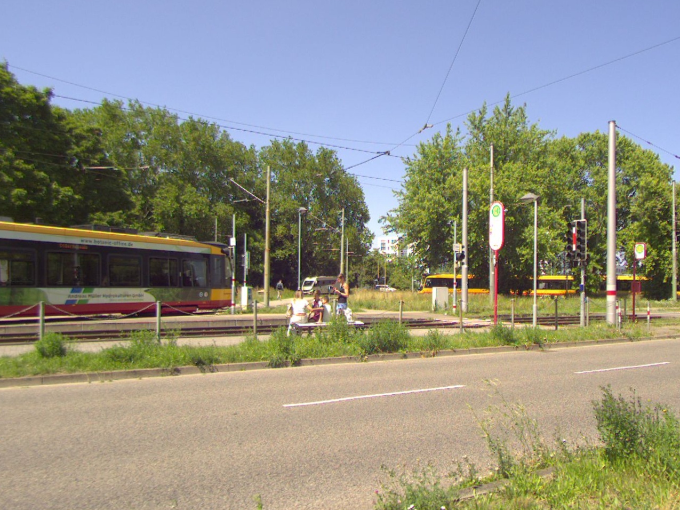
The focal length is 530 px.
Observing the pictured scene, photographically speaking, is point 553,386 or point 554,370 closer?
point 553,386

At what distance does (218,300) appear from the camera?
2570 cm

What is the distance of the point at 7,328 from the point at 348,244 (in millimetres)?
65451

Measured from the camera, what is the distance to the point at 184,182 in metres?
67.2

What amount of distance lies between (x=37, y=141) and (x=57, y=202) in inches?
168

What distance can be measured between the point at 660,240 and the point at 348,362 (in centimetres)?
4811

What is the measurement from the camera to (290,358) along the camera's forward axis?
1058cm

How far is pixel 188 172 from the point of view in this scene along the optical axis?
71.8 m

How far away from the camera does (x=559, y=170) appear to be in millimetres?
56054

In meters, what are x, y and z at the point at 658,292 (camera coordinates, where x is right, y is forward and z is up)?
(31.04, 49.58, -3.48)

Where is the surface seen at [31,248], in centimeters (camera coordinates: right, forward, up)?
(-1047, 1841, 20)

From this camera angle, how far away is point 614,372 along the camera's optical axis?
9.01m

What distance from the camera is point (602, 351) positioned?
1236 centimetres

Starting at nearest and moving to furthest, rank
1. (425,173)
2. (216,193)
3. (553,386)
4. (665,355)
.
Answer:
(553,386) < (665,355) < (425,173) < (216,193)

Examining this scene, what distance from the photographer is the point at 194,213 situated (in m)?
64.7

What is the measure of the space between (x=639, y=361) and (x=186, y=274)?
752 inches

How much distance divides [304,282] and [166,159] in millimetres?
24838

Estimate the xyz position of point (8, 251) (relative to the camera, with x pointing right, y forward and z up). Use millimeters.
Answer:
(-11899, 19517, 102)

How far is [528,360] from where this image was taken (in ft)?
35.2

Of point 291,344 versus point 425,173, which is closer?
point 291,344

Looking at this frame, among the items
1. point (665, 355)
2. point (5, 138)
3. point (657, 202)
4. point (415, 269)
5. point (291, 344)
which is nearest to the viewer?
point (291, 344)

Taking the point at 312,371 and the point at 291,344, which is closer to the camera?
the point at 312,371

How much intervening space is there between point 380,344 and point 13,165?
109ft
